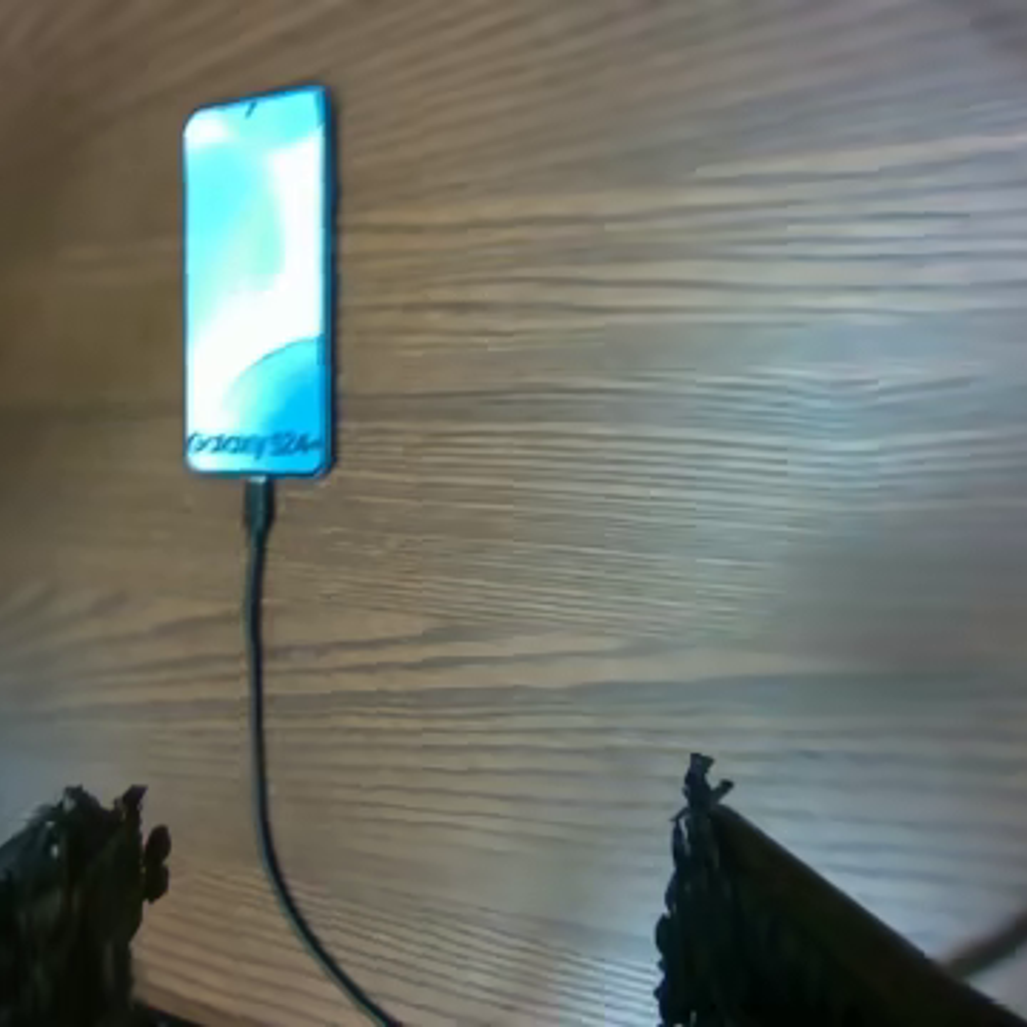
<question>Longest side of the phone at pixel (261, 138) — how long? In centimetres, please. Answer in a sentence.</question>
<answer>Measured along its longest side, the phone at pixel (261, 138) is about 15.6 cm.</answer>
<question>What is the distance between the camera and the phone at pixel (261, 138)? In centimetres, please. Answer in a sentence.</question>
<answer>The phone at pixel (261, 138) is at a depth of 38.2 cm.</answer>
